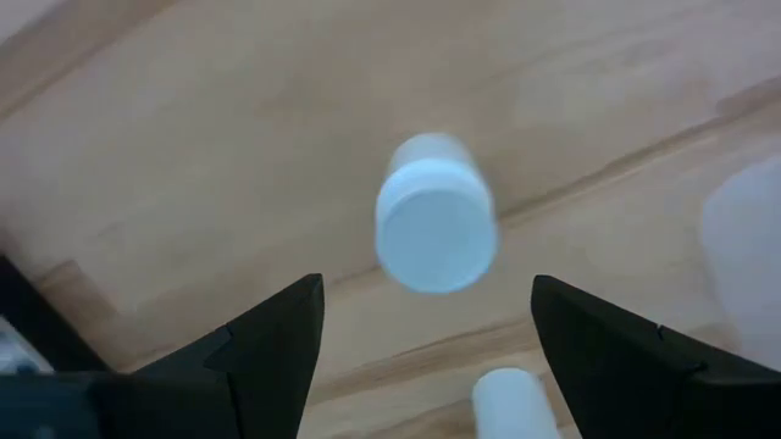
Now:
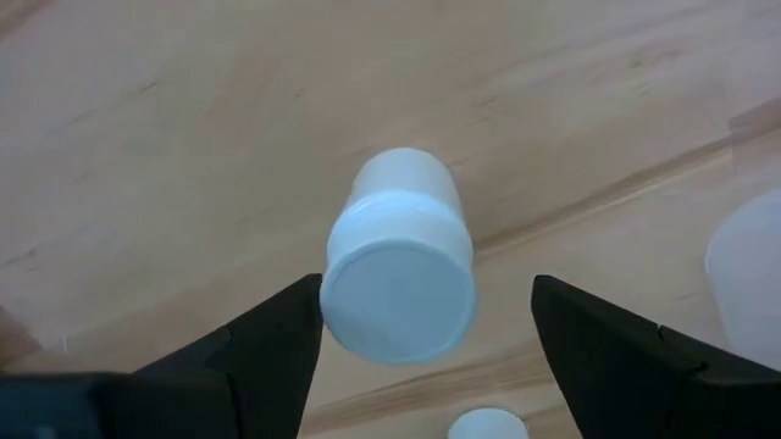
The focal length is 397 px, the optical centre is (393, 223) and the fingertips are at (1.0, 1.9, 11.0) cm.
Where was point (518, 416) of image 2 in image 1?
[534, 375]
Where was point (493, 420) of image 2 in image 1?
[512, 377]
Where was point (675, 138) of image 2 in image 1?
[666, 121]
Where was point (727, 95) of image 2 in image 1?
[711, 85]
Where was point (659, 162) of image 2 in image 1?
[651, 143]
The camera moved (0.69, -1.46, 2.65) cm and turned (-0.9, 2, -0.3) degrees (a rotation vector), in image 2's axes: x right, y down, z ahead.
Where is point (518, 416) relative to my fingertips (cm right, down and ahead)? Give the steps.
Match in image 1: (534, 375)
Lens distortion: small
Without the rotation = (534, 375) rotated by (0.9, -2, 0.3) degrees = (517, 367)
Shift in y = 367 - 416 = -49 px
Pixels from centre = 367 - 223 = 144 px
Depth = (focal length * move down - pixels from centre * move ahead) / shift = (397 * (-1.46) - 144 * 2.65) / (-49) = (-579.62 - 381.6) / (-49) = -961.22 / (-49) = 19.6 cm
Right of the camera = (x - centre x) * depth / focal length = (518 - 393) * 19.6 / 397 = 6.2 cm
Down from the camera = (y - centre y) * depth / focal length = (416 - 223) * 19.6 / 397 = 9.5 cm
Offset = (right, down, depth) - fingertips = (6.2, 9.5, 19.6) - (1.0, 1.9, 11.0) = (5.2, 7.6, 8.6) cm
Between the fingers? no
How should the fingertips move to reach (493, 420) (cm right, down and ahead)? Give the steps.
Match in image 1: (512, 377)
Lens distortion: small
Without the rotation = (512, 377) rotated by (0.9, -2, 0.3) degrees = (496, 369)
Shift in y = 369 - 420 = -51 px
Pixels from centre = 369 - 223 = 146 px
Depth = (focal length * move down - pixels from centre * move ahead) / shift = (397 * (-1.46) - 146 * 2.65) / (-51) = (-579.62 - 386.9) / (-51) = -966.52 / (-51) = 19.0 cm
Right of the camera = (x - centre x) * depth / focal length = (493 - 393) * 19.0 / 397 = 4.8 cm
Down from the camera = (y - centre y) * depth / focal length = (420 - 223) * 19.0 / 397 = 9.4 cm
Offset = (right, down, depth) - fingertips = (4.8, 9.4, 19.0) - (1.0, 1.9, 11.0) = (3.8, 7.5, 8.0) cm
Between the fingers? no
